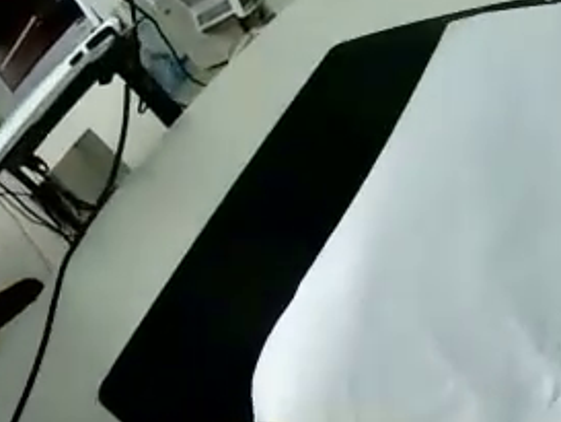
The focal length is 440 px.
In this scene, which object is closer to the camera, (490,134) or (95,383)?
(490,134)

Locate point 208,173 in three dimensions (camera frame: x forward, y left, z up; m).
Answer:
(0.314, 0.052, 0.027)

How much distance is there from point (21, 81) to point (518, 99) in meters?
0.60

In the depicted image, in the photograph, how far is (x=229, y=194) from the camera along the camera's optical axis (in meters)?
0.27

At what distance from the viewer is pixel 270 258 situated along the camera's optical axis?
20.1cm

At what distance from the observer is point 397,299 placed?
0.475ft

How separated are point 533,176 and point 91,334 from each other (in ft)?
0.85

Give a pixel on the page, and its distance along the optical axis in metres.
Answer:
(557,315), 0.102 metres

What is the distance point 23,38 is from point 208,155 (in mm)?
312

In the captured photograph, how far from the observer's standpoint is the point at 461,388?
10.8 centimetres

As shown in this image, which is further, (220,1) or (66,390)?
(220,1)

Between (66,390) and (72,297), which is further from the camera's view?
(72,297)

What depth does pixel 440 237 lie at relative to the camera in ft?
0.50

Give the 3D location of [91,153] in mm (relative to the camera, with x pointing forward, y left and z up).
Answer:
(1766, 823, 263)

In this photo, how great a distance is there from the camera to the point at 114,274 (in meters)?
0.29

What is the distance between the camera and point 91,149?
5.748 feet

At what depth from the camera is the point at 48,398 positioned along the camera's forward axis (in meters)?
0.23

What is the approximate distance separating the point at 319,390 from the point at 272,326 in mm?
41
